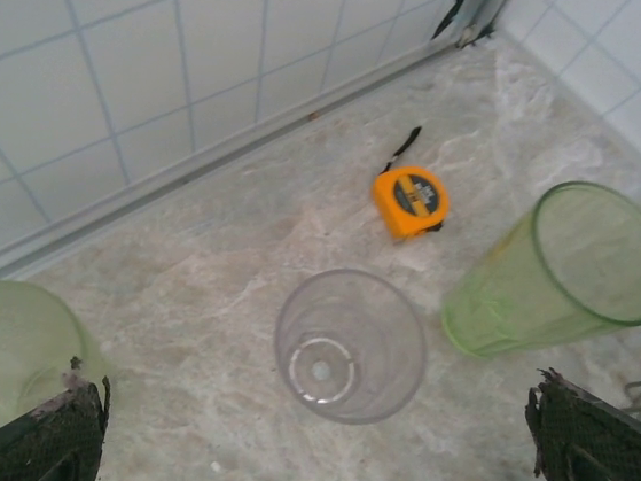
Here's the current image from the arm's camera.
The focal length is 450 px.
true distance the spot at pixel (x=295, y=362) to the spot at pixel (x=440, y=440) ... 116 millimetres
farther target (the spot at pixel (x=548, y=454), the spot at pixel (x=506, y=133)) ... The spot at pixel (x=506, y=133)
Euclidean distance the spot at pixel (x=548, y=454) to the spot at pixel (x=501, y=230) ... 338 millimetres
nearest pick (the spot at pixel (x=459, y=243), the spot at pixel (x=440, y=440)) ... The spot at pixel (x=440, y=440)
the spot at pixel (x=501, y=230) camera distance ... 403 millimetres
distance from camera to the spot at pixel (x=295, y=362) ... 314 millimetres
